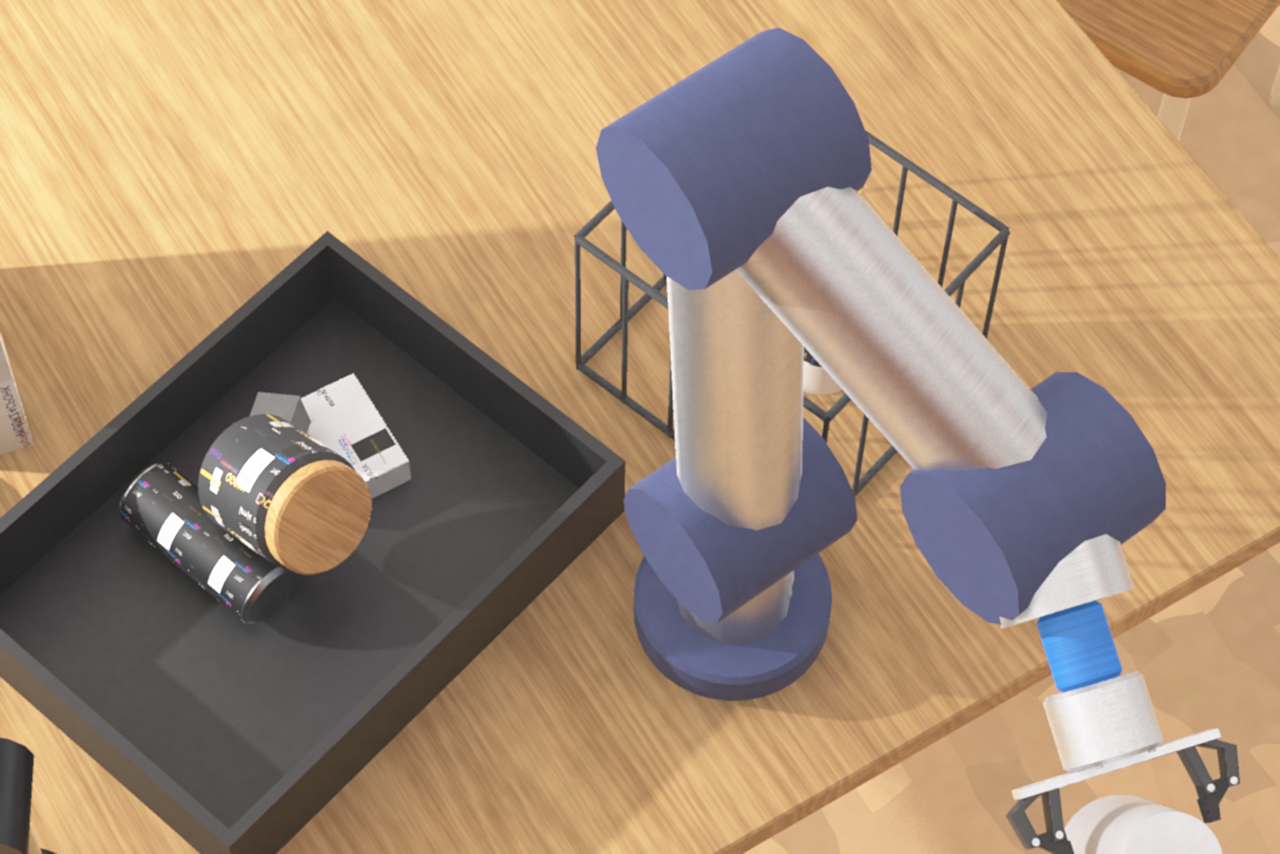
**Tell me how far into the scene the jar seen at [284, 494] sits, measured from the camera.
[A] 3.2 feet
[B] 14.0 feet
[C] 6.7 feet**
[C]

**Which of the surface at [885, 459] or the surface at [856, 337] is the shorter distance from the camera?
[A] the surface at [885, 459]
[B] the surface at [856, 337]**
[B]

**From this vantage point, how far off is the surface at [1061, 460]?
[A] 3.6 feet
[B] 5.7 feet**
[B]

